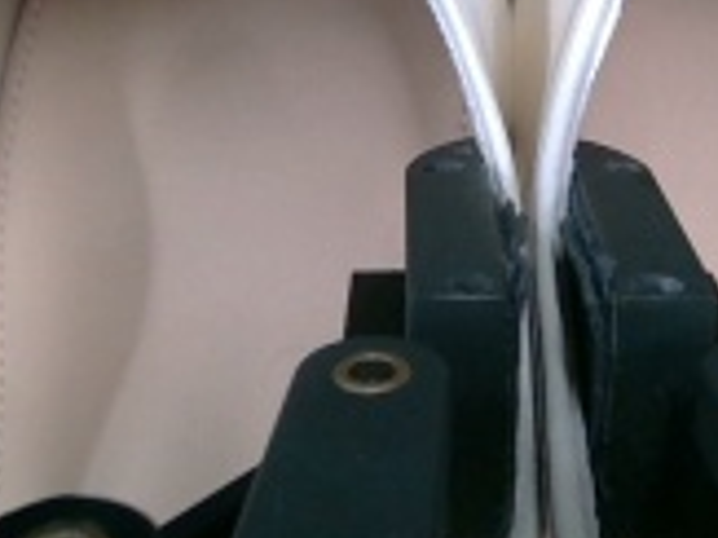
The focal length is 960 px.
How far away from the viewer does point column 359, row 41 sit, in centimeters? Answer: Approx. 16.6 cm.
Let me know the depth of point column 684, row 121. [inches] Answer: Approx. 6.2 in.
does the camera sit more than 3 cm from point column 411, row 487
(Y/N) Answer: Y.
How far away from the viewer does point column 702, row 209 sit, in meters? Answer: Approx. 0.161 m.
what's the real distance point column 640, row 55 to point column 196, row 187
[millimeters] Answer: Approx. 82 mm.
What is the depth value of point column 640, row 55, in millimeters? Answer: Approx. 160 mm.
